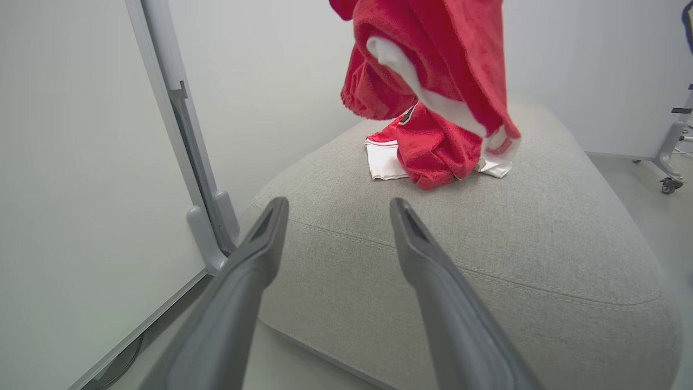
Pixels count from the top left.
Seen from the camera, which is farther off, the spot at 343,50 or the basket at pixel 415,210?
basket not visible

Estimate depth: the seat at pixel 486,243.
28.4 centimeters

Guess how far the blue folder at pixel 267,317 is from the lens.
not visible

